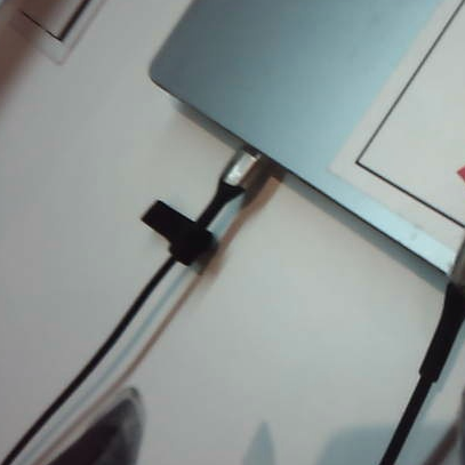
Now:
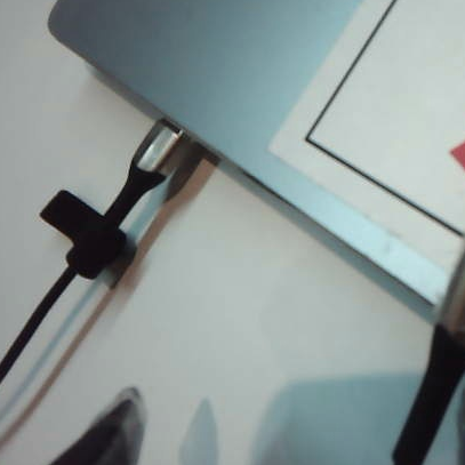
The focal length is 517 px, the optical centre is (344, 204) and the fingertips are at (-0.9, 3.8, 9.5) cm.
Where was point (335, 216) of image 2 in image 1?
[377, 215]
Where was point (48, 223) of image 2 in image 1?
[148, 225]
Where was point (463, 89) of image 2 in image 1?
out of view
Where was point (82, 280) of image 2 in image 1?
[178, 267]
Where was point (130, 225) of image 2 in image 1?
[215, 227]
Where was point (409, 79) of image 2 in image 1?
[429, 122]
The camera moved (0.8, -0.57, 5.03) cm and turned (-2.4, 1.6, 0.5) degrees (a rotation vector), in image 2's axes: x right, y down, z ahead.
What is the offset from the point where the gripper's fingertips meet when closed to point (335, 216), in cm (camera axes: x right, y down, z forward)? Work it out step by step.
In image 1: (377, 215)
Lens distortion: small
Corrected for the turn = (377, 215) rotated by (2.4, -1.6, -0.5) degrees = (363, 193)
Shift in x = 363 - 335 = 28 px
Pixels from centre = 363 - 344 = 19 px
Depth = (focal length * move right - pixels from centre * move ahead) / shift = (517 * 0.8 - 19 * 5.03) / 28 = (413.6 - 95.57) / 28 = 318.03 / 28 = 11.4 cm
Right of the camera = (x - centre x) * depth / focal length = (335 - 344) * 11.4 / 517 = -0.2 cm
Down from the camera = (y - centre y) * depth / focal length = (216 - 204) * 11.4 / 517 = 0.3 cm
From the fingertips = (right, down, depth) - fingertips = (-0.2, 0.3, 11.4) - (-0.9, 3.8, 9.5) = (0.7, -3.5, 1.9) cm
Between the fingers? no
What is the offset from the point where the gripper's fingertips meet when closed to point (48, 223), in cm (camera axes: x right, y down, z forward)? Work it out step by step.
In image 1: (148, 225)
Lens distortion: small
Corrected for the turn = (148, 225) rotated by (2.4, -1.6, -0.5) degrees = (132, 205)
Shift in x = 132 - 48 = 84 px
Pixels from centre = 132 - 344 = -212 px
Depth = (focal length * move right - pixels from centre * move ahead) / shift = (517 * 0.8 - (-212) * 5.03) / 84 = (413.6 - (-1066.36)) / 84 = 1479.96 / 84 = 17.6 cm
Right of the camera = (x - centre x) * depth / focal length = (48 - 344) * 17.6 / 517 = -10.1 cm
Down from the camera = (y - centre y) * depth / focal length = (223 - 204) * 17.6 / 517 = 0.6 cm
From the fingertips = (right, down, depth) - fingertips = (-10.1, 0.6, 17.6) - (-0.9, 3.8, 9.5) = (-9.2, -3.2, 8.1) cm
Between the fingers? no
